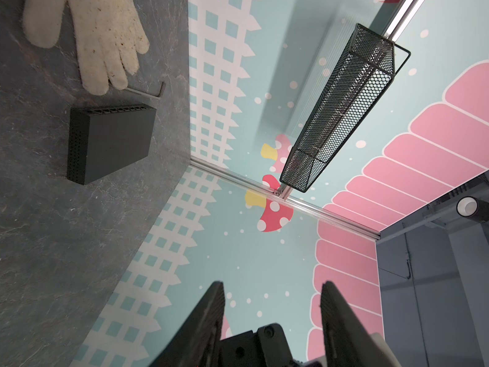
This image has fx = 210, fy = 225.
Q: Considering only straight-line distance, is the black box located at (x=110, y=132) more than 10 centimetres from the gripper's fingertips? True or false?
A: True
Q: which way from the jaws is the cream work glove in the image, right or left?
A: Left
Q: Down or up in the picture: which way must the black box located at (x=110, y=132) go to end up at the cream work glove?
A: Up
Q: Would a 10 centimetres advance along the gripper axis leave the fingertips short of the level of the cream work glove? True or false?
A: True
